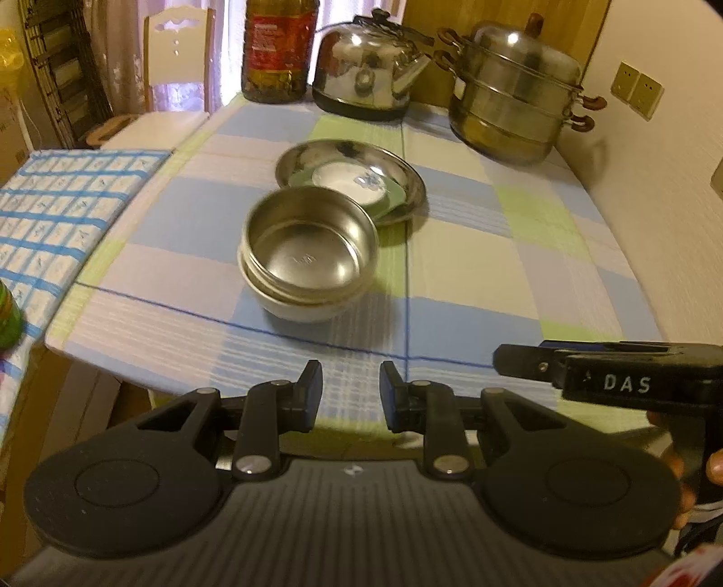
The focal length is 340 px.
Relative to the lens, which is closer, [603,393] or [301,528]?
[301,528]

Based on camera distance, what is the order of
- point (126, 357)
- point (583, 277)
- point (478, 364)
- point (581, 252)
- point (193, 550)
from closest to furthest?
point (193, 550)
point (126, 357)
point (478, 364)
point (583, 277)
point (581, 252)

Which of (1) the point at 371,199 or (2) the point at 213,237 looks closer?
(2) the point at 213,237

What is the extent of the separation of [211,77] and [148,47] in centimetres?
38.3

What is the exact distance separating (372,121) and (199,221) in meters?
0.442

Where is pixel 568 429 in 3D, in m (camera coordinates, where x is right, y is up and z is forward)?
(0.052, -0.035, 0.063)

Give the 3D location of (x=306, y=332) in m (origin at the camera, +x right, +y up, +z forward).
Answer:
(-0.045, -0.045, 0.325)

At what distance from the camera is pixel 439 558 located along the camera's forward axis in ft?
0.120

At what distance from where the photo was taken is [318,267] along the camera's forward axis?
1.025 feet

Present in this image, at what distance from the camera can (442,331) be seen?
349 mm

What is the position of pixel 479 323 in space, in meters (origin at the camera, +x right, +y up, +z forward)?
(0.143, -0.043, 0.359)

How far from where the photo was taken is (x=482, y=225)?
0.479 m

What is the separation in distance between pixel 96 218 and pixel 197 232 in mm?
641

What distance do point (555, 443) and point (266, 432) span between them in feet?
0.220

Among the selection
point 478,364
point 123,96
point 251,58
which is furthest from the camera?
point 123,96

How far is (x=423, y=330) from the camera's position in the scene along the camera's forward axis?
1.139 feet

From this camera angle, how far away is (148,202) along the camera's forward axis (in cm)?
40.4

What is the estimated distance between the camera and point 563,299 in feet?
1.327

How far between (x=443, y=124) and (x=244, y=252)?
638mm

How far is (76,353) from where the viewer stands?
25.3 centimetres

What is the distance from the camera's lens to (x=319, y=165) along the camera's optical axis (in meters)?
0.483

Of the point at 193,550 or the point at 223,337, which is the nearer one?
the point at 193,550

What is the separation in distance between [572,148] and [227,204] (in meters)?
0.861
